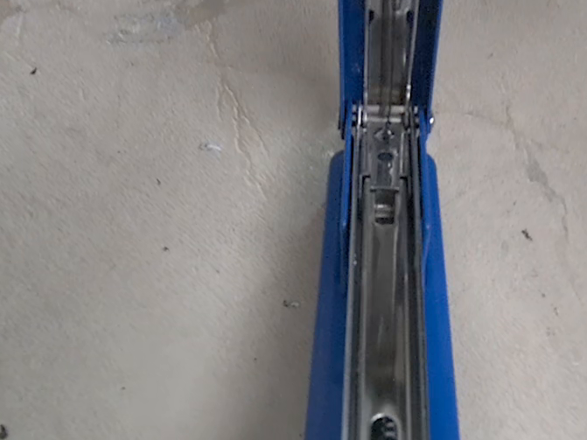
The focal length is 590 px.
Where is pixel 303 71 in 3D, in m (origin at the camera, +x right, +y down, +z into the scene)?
(0.005, -0.044, 0.203)

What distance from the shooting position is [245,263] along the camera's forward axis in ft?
0.560

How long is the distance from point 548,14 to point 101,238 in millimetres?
172

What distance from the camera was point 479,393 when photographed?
0.154 m

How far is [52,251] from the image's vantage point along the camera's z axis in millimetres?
172

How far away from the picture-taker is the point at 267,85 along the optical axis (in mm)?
200

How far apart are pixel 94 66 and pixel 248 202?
0.208 ft

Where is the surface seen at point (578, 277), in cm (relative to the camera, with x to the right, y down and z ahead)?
(8.8, 1.6, 17.0)

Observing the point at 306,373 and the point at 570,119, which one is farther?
the point at 570,119

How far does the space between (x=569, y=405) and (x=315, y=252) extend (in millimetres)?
84

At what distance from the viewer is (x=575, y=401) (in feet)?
0.501

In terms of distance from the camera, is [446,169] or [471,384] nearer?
[471,384]

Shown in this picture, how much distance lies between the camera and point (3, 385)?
0.155 meters

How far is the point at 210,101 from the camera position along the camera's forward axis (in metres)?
0.196

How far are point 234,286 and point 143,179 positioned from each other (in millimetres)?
41

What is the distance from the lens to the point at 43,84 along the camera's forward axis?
197 millimetres

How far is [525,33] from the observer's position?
0.704 feet

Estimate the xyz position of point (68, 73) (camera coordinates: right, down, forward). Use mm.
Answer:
(-66, -39, 199)

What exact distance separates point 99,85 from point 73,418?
0.096 m

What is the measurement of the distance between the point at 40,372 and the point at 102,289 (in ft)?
0.082
